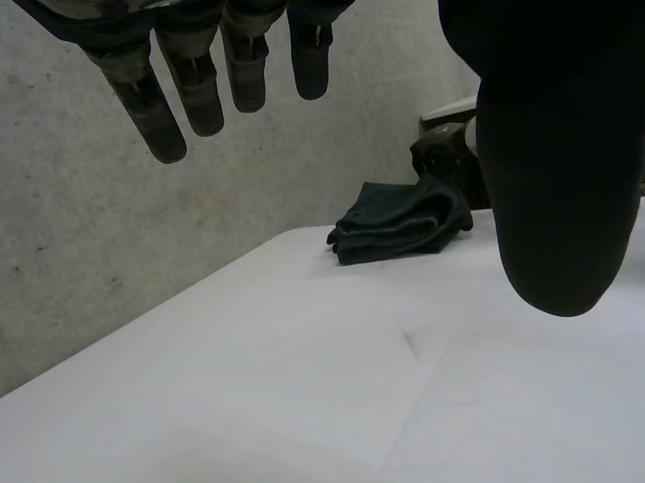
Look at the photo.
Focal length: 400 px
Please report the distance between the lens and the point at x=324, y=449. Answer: 28.9 centimeters.
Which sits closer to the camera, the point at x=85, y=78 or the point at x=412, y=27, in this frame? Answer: The point at x=85, y=78.
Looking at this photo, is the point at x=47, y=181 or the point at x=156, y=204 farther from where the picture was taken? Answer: The point at x=156, y=204.
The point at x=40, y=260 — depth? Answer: 57.3 centimeters.
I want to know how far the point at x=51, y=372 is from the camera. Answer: 55.9 centimeters.
